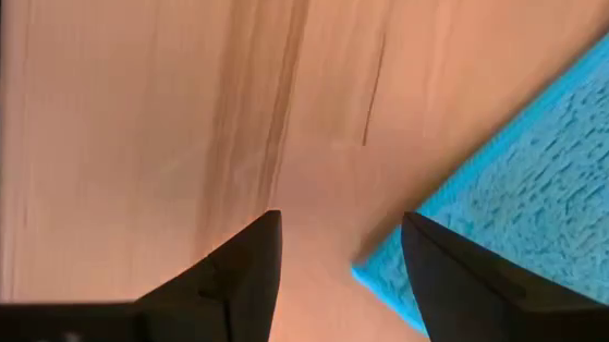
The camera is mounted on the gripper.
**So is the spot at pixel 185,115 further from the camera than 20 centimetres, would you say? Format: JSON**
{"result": false}

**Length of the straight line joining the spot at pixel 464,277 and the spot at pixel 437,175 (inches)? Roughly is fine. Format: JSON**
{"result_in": 2}

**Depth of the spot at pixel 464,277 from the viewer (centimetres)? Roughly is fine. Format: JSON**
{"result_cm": 7}

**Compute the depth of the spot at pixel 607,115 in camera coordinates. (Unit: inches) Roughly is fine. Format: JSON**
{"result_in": 4}

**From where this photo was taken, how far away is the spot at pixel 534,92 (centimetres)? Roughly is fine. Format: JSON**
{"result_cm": 11}

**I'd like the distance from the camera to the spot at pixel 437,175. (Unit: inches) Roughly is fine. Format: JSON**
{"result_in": 5}

